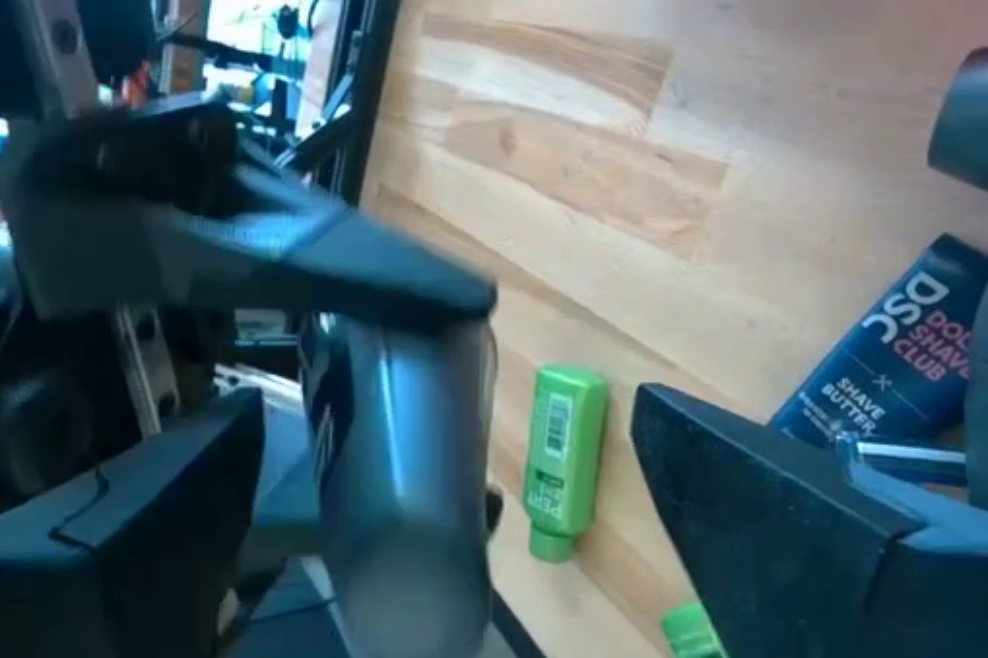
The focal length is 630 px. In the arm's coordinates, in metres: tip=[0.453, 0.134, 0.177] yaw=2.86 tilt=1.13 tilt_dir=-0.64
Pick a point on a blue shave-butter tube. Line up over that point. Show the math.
Blue shave-butter tube: at (882, 391)
Spot straight below the gripper: (465, 422)
Gap right in the image ≈ -0.017 m (measured parallel to the ground, though from here the point appears right of the landing spot)
Gap up in the image ≈ -0.008 m (measured parallel to the ground, though from here the point appears above the landing spot)
Image right, in the arm's axes = (cos(yaw), sin(yaw)) = (cos(2.86), sin(2.86)) = (-0.961, 0.278)
Image up, in the arm's axes = (-sin(yaw), cos(yaw)) = (-0.278, -0.961)
Move = gap right * image right + gap up * image up = -0.017 * (-0.961, 0.278) + (-0.008) * (-0.278, -0.961) = (0.019, 0.003) m
Target = tip + move = (0.453, 0.134) + (0.019, 0.003) = (0.472, 0.137) m
Distance to move = sqrt(0.019^2 + 0.003^2) = 0.019 m
Lined up before the move (within 0.02 m)? 0.019 < 0.02, so yes
